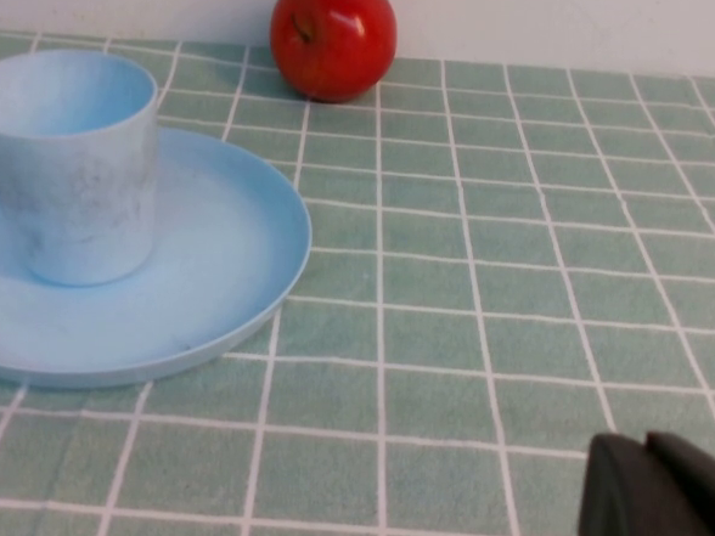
How far is the plate @ <217, 261> from the cup @ <75, 164>? (in cm) Round it. Say it as you would aloud.
Answer:
Ten centimetres.
What distance is the point at <544, 105> from the camera at? (in cm) Round it. Say it as you would aloud.
Answer:
Fifty-four centimetres.
Check whether the plate @ <217, 261> lies at a greater depth than the cup @ <75, 164>. (Y/N)
Answer:
Y.
What is the distance between the camera and the point at <247, 391>? (in cm) Round it. Say it as you would aloud.
Answer:
Thirty-two centimetres.
Looking at this photo, what's the depth of the point at <378, 71>? (in cm) Round it. Say it as you would aloud.
Answer:
Forty-nine centimetres.
What's the range from the camera to the point at <361, 408>? (in cm) Round it. Say it as you would aloud.
Answer:
Thirty-two centimetres.
Tell me: the point at <416, 387> or the point at <378, 257>, which is nearer the camera?
Answer:
The point at <416, 387>.
